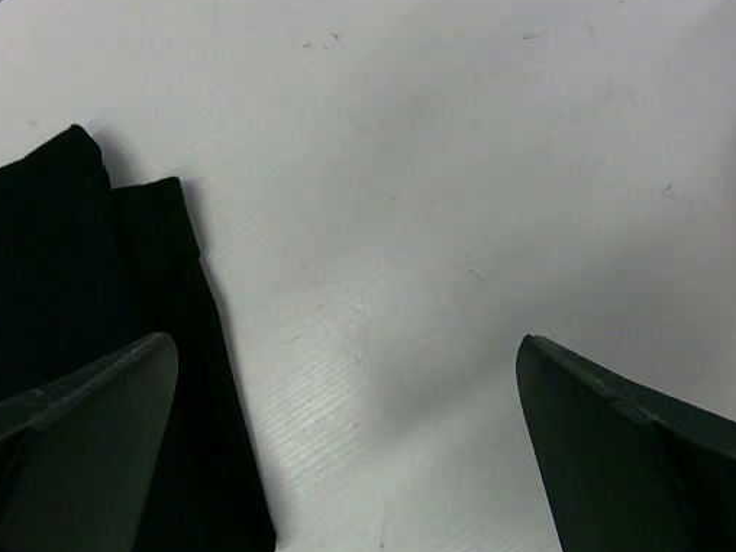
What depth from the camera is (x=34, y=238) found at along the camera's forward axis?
0.319m

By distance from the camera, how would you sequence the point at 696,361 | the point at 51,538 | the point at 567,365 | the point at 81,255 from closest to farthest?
1. the point at 51,538
2. the point at 567,365
3. the point at 696,361
4. the point at 81,255

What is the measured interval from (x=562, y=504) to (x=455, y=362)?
16.2 centimetres

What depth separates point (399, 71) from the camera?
0.999 feet

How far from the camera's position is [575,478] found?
4.38 inches

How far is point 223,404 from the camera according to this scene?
0.960 feet

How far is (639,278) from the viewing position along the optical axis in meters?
0.271

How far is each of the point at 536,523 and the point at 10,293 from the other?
30.5 centimetres

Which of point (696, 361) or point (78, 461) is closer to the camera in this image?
point (78, 461)

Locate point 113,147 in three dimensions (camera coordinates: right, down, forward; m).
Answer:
(-0.150, -0.076, 0.329)

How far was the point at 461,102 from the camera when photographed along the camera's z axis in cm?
29.7

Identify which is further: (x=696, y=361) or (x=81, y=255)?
(x=81, y=255)

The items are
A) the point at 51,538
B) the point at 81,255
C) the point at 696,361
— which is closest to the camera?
the point at 51,538

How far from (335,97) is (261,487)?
20.9 centimetres

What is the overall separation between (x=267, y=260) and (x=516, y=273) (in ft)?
0.422

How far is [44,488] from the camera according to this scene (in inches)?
3.39

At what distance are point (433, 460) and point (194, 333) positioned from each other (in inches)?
5.43

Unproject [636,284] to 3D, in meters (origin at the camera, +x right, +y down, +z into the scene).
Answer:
(0.126, 0.004, 0.271)

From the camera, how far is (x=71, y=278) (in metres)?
0.311

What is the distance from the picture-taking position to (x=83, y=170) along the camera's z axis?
0.316 meters

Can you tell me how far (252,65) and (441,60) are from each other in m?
0.106

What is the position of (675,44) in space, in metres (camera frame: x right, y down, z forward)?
(0.151, -0.114, 0.281)

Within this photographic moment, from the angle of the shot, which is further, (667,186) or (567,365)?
(667,186)
